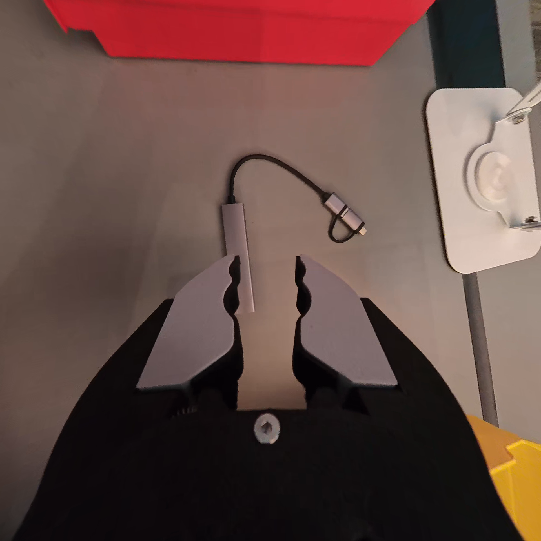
Please report the distance between the lens and the silver hub @ (235, 231). A rough figure will do. Use a full sentence. Answer: The depth of the silver hub @ (235, 231) is 219 millimetres.
If I'm looking through this camera, how far away is the yellow bin @ (509, 474)? A rough figure will do. Use a full sentence. Answer: By my estimate, the yellow bin @ (509, 474) is 202 millimetres from the camera.
What is the Euclidean distance between the spot at (476, 66) and the yellow bin @ (509, 474)? A rough figure will do. Use a full sentence. Answer: The spot at (476, 66) and the yellow bin @ (509, 474) sit about 454 millimetres from each other.
between the spot at (476, 66) and the silver adapter plug @ (344, 210) which is further from camera
Use a full sentence. Answer: Of the spot at (476, 66) and the silver adapter plug @ (344, 210), the one farther from the camera is the spot at (476, 66).
I need to know which of the spot at (47, 15) and the spot at (294, 464) is farther from the camera. Use a full sentence. Answer: Of the spot at (47, 15) and the spot at (294, 464), the more remote from the camera is the spot at (47, 15).
More than 300 millimetres between the camera and the spot at (112, 49)? Answer: No.
